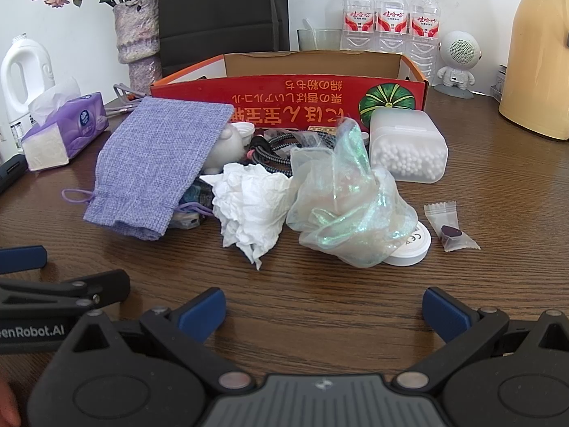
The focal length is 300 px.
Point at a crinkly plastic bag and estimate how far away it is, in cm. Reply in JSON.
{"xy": [349, 211], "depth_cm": 15.2}
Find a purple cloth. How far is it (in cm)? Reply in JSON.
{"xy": [155, 154], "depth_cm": 20.2}
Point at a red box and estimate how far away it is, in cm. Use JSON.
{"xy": [300, 90], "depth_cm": 29.3}
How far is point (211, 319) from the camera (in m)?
0.112
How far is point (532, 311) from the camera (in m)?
0.144
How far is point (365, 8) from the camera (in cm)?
45.2
